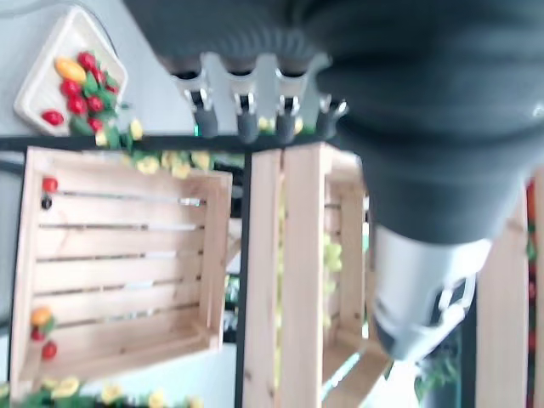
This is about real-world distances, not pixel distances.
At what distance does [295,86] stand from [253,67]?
23 millimetres

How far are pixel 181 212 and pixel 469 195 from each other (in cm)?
67.8

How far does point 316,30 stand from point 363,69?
1.5 cm

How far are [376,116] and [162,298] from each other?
0.694 meters

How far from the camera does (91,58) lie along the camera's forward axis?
0.976 m

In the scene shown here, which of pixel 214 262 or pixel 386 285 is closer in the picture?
pixel 386 285

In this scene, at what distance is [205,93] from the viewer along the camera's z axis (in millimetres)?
137

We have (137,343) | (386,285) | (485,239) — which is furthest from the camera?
(137,343)

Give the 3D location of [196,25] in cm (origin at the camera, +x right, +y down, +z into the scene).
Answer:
(-2.3, -5.5, 7.6)

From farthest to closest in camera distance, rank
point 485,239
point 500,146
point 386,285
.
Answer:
point 386,285
point 485,239
point 500,146

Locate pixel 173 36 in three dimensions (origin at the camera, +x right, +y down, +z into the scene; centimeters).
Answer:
(-3.2, -5.6, 8.2)

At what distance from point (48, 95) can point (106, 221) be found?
1.982 feet

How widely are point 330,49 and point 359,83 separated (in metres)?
0.011

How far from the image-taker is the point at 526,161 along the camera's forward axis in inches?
2.48

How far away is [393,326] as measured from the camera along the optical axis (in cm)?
13.0

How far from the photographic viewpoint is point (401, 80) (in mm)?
56

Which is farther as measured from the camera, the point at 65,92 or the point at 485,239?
the point at 65,92

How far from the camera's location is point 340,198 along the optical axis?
2.289 feet

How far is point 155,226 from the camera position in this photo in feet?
2.092

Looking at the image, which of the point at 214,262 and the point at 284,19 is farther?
the point at 214,262

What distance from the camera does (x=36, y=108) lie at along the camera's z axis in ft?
2.649

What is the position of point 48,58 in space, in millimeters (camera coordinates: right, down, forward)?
(-694, -486, 797)

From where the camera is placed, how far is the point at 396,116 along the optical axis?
6.3cm
